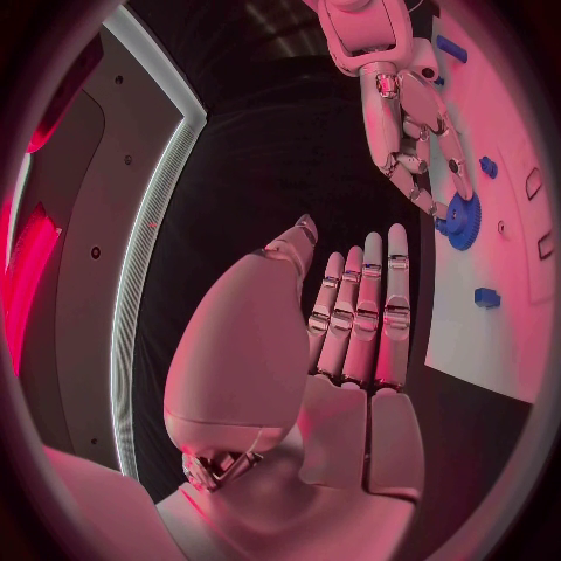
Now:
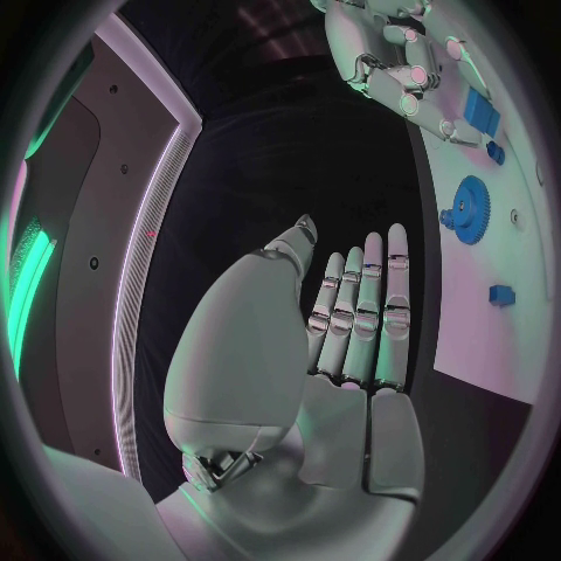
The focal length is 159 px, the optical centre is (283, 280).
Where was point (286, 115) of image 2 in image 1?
[291, 113]
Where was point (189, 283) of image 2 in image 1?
[190, 275]
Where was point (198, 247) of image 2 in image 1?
[199, 240]
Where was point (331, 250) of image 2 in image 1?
[331, 250]
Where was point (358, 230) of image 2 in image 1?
[357, 231]
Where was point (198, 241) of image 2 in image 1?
[200, 234]
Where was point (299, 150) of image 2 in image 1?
[302, 149]
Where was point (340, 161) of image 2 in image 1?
[342, 163]
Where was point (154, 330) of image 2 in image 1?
[154, 320]
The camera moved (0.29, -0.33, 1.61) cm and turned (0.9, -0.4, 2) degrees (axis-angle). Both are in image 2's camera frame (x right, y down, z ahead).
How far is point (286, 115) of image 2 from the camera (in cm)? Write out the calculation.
Same point in image 1: (291, 113)
Lens distortion: small
Without the rotation = (291, 113) rotated by (-0.9, 0.4, -2) degrees = (286, 118)
Parallax in y = 118 - 115 = 3 px, too small to triangulate
Depth by eye ≈ 80.4 cm
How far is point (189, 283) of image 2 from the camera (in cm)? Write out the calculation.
Same point in image 1: (190, 275)
Lens distortion: too large to triangulate
Depth by eye ≈ 77.1 cm
